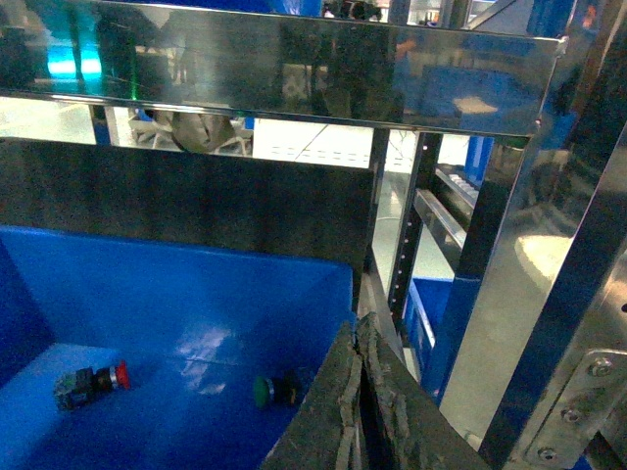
gripper-frame offset to the green button @ 272,391	7.0 cm to the left, then 31.4 cm down, then 23.5 cm forward
